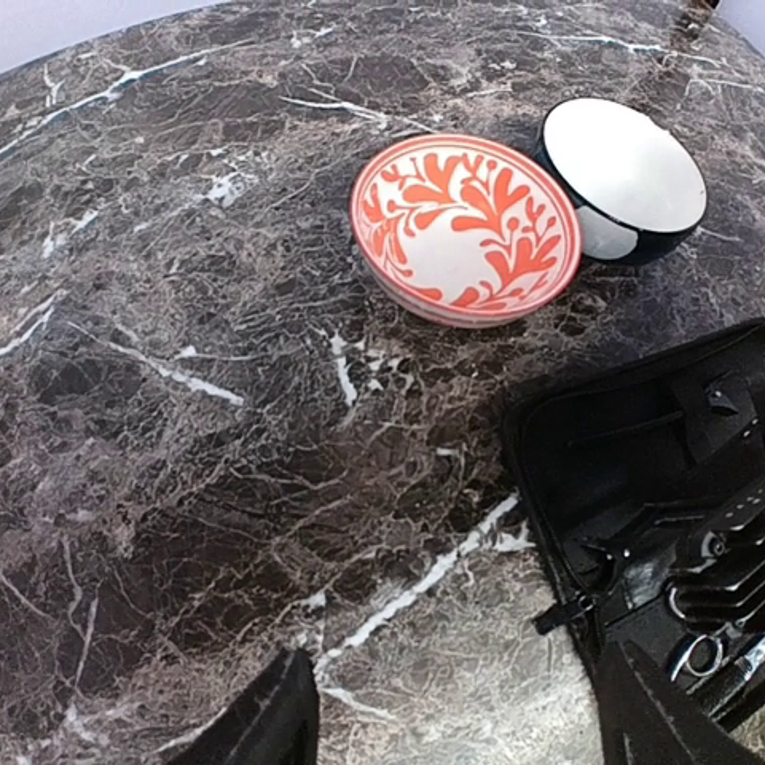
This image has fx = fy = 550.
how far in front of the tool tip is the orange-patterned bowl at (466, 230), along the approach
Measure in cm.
25.0

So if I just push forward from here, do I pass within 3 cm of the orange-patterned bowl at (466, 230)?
Nope

